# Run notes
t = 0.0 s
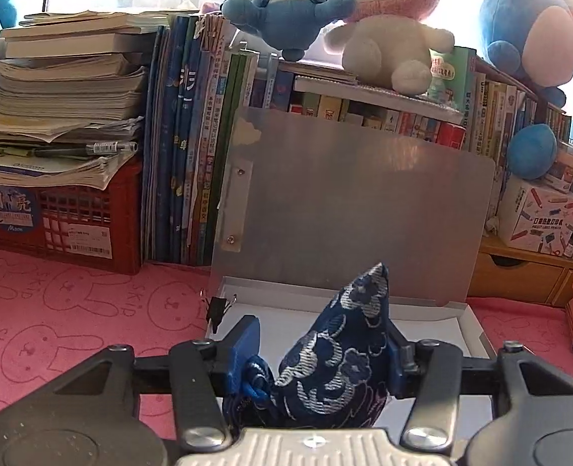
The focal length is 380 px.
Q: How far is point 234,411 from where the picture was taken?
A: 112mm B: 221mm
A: A: 112mm
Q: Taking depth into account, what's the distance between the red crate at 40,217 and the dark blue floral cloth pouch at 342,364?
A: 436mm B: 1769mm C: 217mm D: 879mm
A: A: 436mm
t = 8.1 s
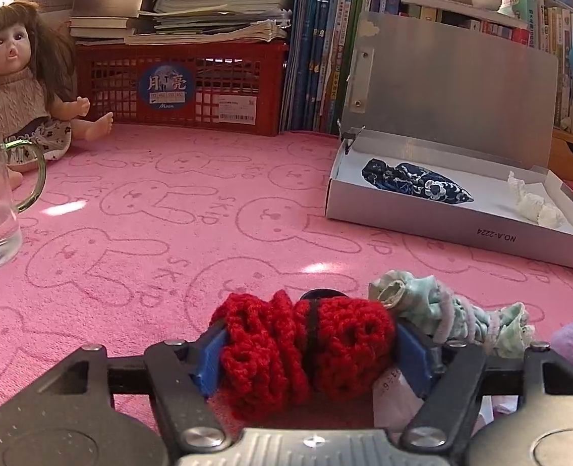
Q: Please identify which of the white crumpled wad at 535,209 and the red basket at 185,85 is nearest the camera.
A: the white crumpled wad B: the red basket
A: A: the white crumpled wad
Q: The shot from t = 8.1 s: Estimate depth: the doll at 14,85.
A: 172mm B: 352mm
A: B: 352mm
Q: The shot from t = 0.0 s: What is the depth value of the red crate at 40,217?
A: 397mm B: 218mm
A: A: 397mm
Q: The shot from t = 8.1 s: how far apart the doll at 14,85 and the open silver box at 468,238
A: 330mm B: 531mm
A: B: 531mm
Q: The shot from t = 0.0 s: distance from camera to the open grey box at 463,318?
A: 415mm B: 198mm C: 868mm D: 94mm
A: A: 415mm
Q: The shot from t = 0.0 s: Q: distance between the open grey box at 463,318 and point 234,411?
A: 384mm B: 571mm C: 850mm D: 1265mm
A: A: 384mm
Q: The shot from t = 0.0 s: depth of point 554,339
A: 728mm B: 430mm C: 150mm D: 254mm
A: B: 430mm
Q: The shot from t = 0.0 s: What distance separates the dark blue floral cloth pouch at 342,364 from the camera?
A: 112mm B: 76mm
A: A: 112mm
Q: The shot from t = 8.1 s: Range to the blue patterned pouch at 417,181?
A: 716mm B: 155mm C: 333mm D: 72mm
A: C: 333mm
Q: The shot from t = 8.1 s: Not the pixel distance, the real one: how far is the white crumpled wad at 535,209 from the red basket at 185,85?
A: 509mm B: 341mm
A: A: 509mm
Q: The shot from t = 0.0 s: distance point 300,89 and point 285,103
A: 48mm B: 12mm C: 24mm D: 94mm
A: C: 24mm
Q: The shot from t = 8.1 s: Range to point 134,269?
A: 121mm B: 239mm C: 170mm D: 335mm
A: B: 239mm
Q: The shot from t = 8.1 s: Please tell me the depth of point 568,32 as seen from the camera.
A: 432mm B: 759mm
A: A: 432mm
